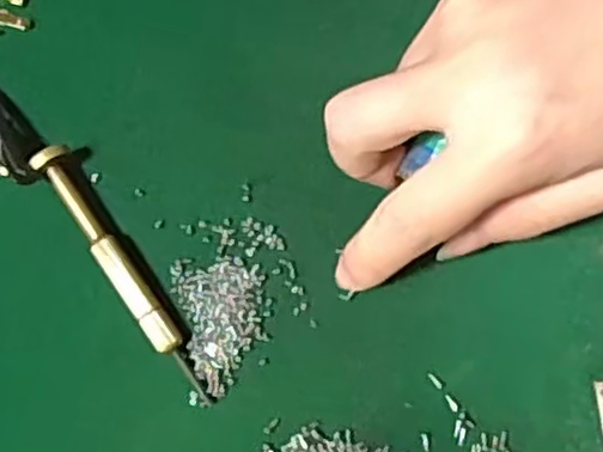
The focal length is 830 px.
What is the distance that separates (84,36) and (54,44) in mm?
11

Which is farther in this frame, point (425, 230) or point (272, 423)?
point (272, 423)

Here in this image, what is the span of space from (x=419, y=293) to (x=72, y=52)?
0.143 m

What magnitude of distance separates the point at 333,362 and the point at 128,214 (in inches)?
3.23

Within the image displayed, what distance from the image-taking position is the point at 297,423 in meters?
0.259

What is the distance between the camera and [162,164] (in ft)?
0.903

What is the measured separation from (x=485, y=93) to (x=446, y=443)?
4.29 inches

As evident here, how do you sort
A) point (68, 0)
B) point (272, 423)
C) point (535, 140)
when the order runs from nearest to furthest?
point (535, 140) → point (272, 423) → point (68, 0)

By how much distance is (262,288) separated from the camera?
267 millimetres

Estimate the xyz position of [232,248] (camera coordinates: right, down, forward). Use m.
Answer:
(-0.023, 0.007, 0.270)

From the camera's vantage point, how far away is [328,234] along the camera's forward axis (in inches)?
10.74

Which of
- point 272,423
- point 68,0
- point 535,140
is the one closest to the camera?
point 535,140

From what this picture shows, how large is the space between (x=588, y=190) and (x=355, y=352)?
0.085 metres

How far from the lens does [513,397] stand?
0.264 m

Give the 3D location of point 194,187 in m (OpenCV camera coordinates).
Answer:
(-0.036, -0.013, 0.274)

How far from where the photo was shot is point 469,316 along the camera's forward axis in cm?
27.0

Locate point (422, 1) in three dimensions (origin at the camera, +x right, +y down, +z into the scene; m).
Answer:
(0.042, -0.077, 0.291)

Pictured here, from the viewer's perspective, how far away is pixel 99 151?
275mm

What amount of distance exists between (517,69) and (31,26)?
165 millimetres

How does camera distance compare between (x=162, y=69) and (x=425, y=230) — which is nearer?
(x=425, y=230)

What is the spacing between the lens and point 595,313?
27.0 centimetres

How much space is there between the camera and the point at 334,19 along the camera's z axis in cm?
29.0
